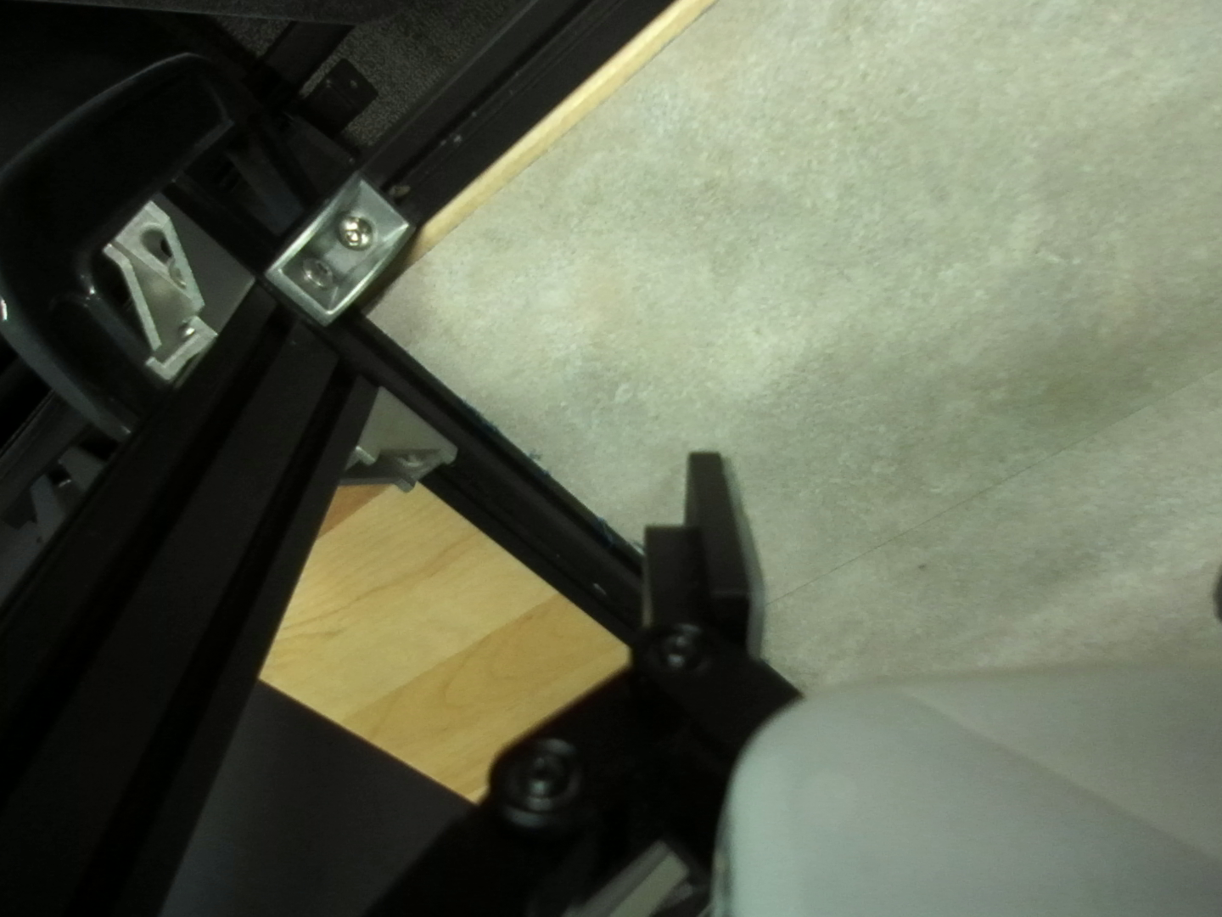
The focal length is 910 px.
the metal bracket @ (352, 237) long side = 3.4 centimetres.
